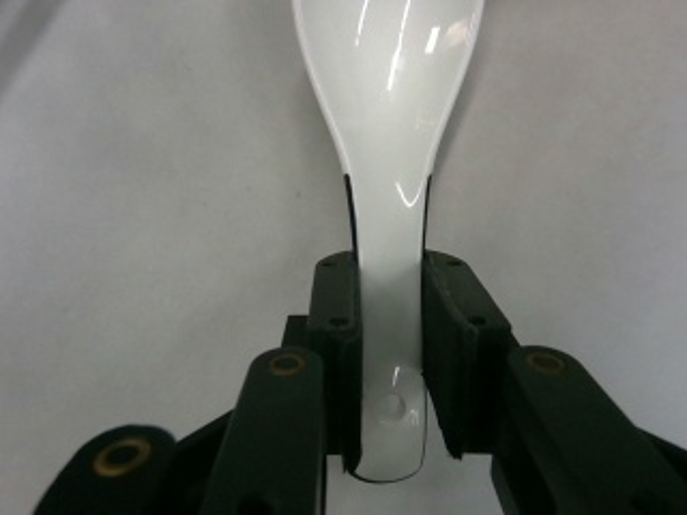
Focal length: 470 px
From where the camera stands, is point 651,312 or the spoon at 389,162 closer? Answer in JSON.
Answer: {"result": "spoon at 389,162"}
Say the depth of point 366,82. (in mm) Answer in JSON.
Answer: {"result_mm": 89}
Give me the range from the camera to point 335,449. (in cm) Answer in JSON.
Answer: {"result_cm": 7}
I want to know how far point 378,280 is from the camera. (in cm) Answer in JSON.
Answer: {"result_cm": 9}
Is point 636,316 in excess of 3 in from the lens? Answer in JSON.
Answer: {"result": true}
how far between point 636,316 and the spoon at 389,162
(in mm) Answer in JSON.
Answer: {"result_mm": 85}
